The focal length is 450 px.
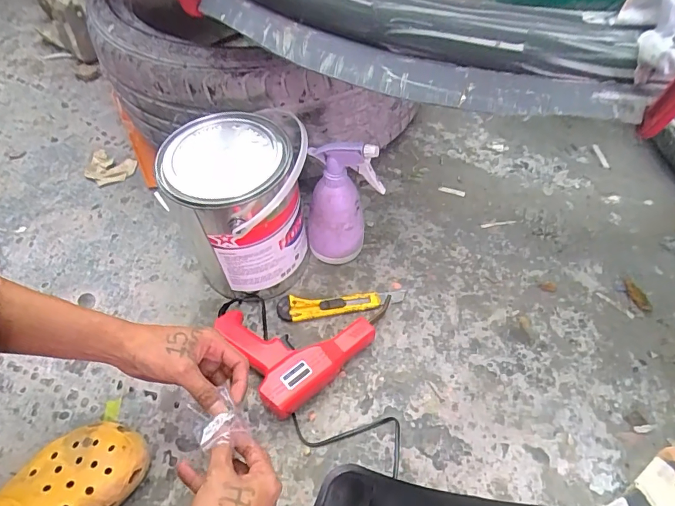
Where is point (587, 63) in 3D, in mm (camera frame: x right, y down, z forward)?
(245, -185, 439)

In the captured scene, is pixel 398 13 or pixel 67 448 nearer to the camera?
pixel 398 13

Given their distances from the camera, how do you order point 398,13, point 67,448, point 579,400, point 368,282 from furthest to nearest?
point 368,282, point 579,400, point 67,448, point 398,13

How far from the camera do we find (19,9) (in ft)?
3.74

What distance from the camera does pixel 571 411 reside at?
0.55m

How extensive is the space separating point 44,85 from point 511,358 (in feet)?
3.50

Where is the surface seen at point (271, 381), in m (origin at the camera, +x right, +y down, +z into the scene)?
(-0.079, 0.154, 0.538)

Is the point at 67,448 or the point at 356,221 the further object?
the point at 356,221

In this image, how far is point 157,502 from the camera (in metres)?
0.51

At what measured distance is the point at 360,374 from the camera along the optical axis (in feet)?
1.92

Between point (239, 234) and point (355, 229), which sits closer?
point (239, 234)

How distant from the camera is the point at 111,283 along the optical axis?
67.8cm

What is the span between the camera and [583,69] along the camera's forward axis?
44.0cm

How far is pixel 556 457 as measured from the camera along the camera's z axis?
1.717 ft

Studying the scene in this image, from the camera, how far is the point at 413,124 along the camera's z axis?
86.9cm

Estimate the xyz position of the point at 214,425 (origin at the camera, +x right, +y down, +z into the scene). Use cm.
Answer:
(-12.1, 17.0, 44.2)

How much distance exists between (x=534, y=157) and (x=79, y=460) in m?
0.83

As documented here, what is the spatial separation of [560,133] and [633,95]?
495 millimetres

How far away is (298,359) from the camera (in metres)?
0.56

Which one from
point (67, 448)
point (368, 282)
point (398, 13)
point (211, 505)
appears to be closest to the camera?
point (211, 505)

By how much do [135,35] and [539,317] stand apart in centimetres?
68.6

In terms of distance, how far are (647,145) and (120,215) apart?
3.110 feet

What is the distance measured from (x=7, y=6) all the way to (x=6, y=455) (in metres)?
1.17
